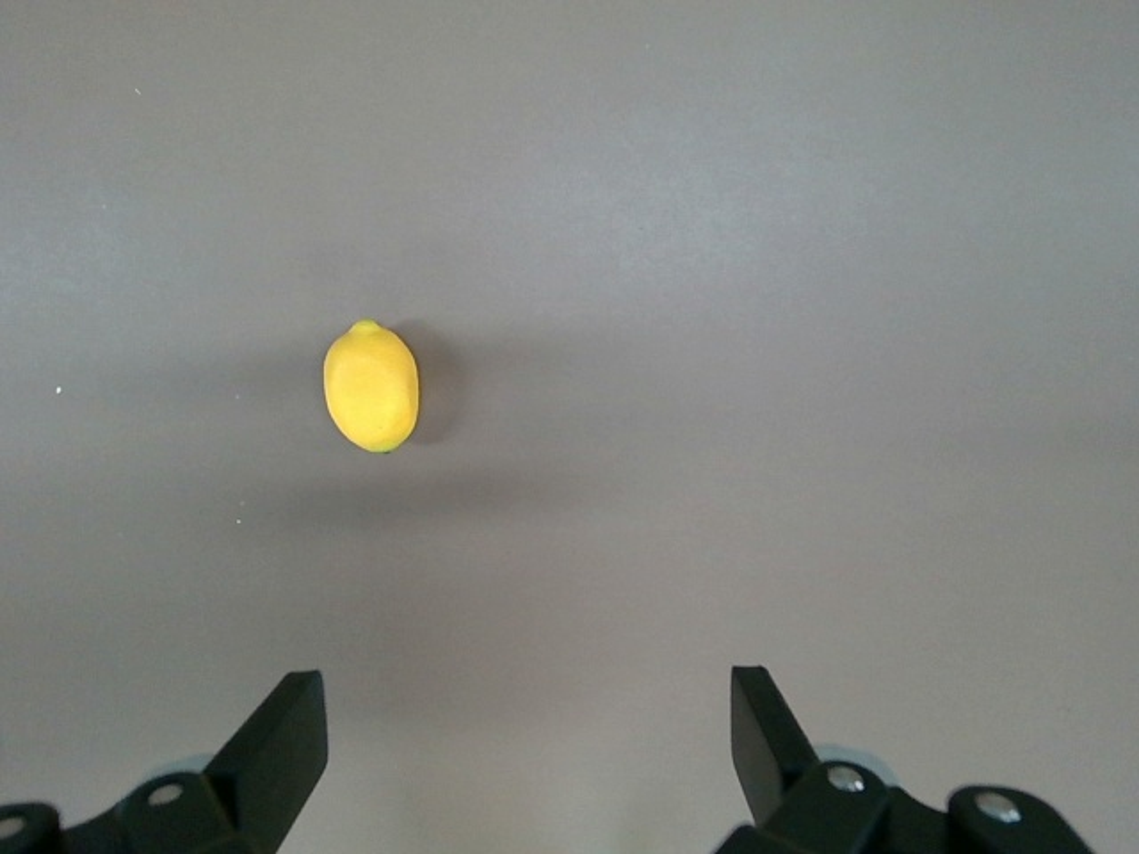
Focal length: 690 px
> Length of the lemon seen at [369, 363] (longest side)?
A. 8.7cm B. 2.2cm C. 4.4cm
A.
